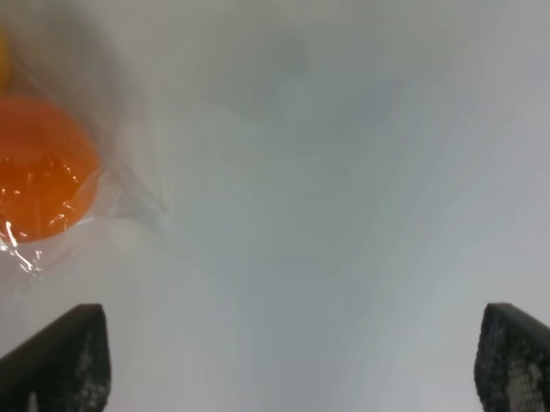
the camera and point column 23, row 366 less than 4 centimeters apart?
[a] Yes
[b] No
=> b
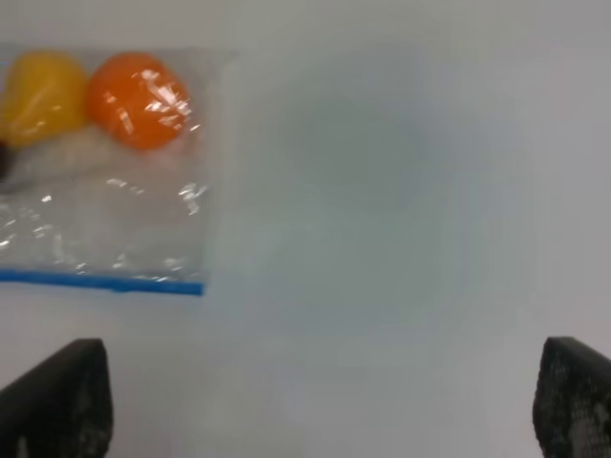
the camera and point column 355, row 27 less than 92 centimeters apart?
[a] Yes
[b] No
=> a
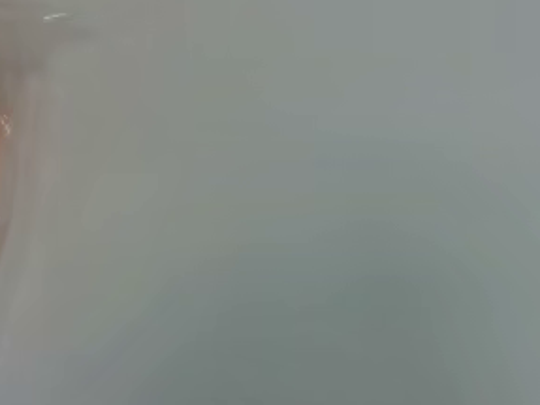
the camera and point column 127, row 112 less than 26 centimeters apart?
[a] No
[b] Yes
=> a
